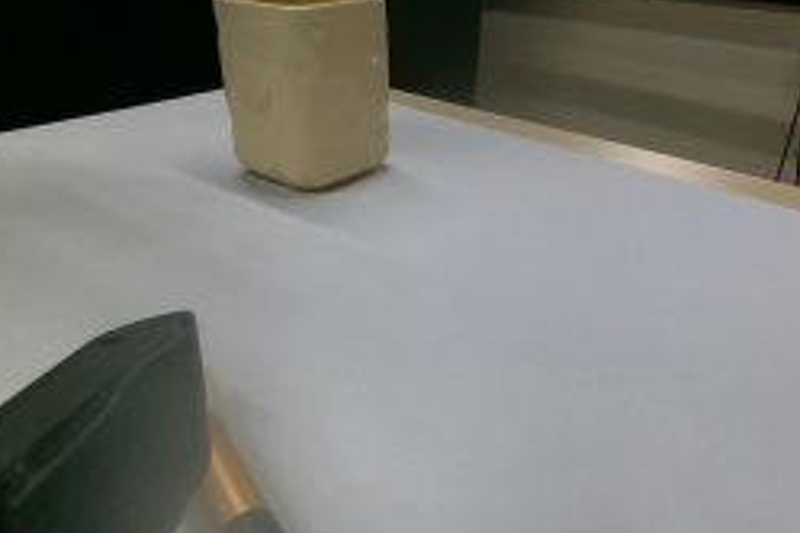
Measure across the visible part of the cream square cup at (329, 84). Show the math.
Actual size ~ 9.6 cm
Edge pixels: (226, 91), (386, 81)
Size in pixels = sqrt((386 - 226)**2 + (91 - 81)**2) = 160 px
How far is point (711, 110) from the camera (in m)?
1.508
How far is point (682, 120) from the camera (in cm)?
155.3
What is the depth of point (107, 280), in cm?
32.8
